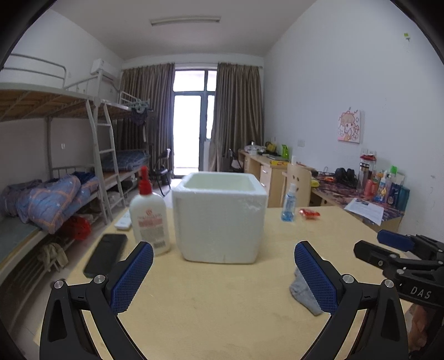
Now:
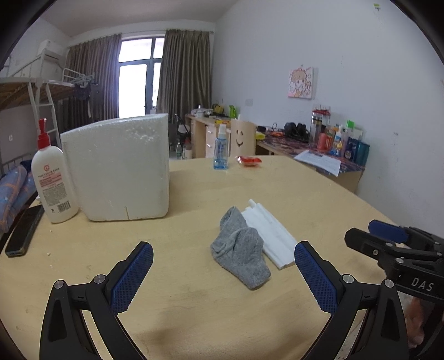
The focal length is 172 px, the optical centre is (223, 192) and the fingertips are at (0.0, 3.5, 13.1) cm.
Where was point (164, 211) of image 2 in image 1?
[254, 259]
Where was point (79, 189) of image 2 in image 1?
[183, 235]
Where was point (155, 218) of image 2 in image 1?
[246, 263]
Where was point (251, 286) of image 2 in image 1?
[316, 313]
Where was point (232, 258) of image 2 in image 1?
[305, 295]
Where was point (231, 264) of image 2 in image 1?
[304, 300]
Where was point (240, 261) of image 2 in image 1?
[309, 297]
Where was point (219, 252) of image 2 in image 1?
[297, 292]
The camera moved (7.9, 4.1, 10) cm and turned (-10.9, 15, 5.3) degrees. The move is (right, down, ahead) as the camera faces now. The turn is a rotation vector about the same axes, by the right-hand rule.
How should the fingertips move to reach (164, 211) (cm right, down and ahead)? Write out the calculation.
In image 1: (254, 259)
Lens distortion: too large to triangulate
Estimated depth ≈ 27.0 cm
Right of the camera ≈ -9.8 cm
Down from the camera ≈ 3.1 cm
From the fingertips = (right, down, depth) − fingertips = (-9.8, 3.1, 27.0) − (0.0, 3.5, 13.1) = (-9.8, -0.4, 13.9) cm
Between the fingers? no
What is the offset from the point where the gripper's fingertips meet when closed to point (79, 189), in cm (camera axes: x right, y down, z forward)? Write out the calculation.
In image 1: (183, 235)
Lens distortion: too large to triangulate
Estimated depth ≈ 20.3 cm
Right of the camera ≈ -23.1 cm
Down from the camera ≈ -0.6 cm
From the fingertips = (right, down, depth) − fingertips = (-23.1, -0.6, 20.3) − (0.0, 3.5, 13.1) = (-23.1, -4.1, 7.2) cm
Between the fingers? no
